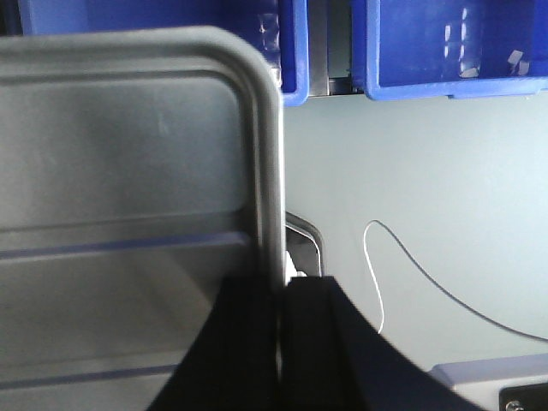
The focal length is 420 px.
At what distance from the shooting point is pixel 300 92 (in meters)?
0.51

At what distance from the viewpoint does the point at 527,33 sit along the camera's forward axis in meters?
0.75

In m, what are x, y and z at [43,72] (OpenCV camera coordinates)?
(-0.058, -0.030, 0.107)

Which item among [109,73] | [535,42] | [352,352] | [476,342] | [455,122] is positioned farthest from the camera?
[476,342]

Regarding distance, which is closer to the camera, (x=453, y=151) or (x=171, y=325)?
(x=171, y=325)

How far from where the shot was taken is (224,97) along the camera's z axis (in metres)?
0.11

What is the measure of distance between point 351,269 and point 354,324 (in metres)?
1.02

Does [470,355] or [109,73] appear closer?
[109,73]

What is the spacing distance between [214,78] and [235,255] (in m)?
0.05

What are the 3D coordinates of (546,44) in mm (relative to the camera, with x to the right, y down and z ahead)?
(362, -196, 565)

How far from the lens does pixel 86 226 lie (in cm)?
11.8

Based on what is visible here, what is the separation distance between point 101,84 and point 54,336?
7.9cm

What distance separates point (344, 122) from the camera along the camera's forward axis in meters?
1.01

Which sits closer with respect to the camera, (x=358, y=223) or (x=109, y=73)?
(x=109, y=73)

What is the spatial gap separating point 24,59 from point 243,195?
6.4 cm

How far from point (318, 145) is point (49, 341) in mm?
945

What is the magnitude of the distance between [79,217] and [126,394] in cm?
6.6

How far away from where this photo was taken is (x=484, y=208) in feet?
3.39

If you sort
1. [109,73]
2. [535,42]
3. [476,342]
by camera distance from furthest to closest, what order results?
1. [476,342]
2. [535,42]
3. [109,73]

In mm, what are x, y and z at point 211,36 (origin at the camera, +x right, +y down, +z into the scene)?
(-15, -37, 102)

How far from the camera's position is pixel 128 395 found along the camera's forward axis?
142 mm

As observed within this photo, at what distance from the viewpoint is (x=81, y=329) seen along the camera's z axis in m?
0.13

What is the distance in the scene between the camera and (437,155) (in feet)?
3.20
